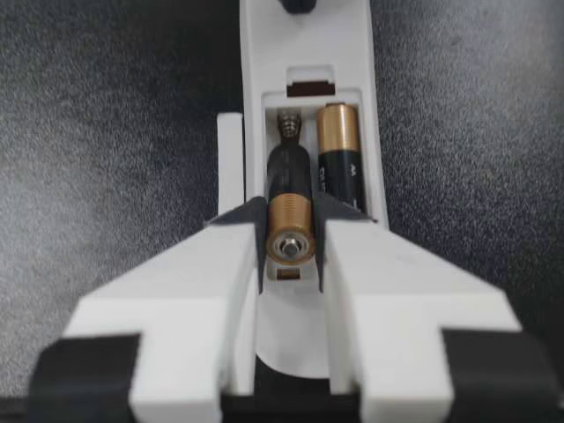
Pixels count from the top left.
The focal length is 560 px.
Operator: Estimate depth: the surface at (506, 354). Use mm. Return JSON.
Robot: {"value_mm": 59}
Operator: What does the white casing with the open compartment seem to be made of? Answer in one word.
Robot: Plastic
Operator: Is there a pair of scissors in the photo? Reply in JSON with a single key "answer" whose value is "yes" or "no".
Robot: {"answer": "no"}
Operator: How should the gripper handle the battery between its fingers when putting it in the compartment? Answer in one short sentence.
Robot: Press its flat end against the spring, then gently lower the other end into the slot.
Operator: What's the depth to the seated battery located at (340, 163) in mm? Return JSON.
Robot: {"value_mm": 177}
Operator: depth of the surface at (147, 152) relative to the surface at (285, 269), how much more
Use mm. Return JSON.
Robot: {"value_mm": 36}
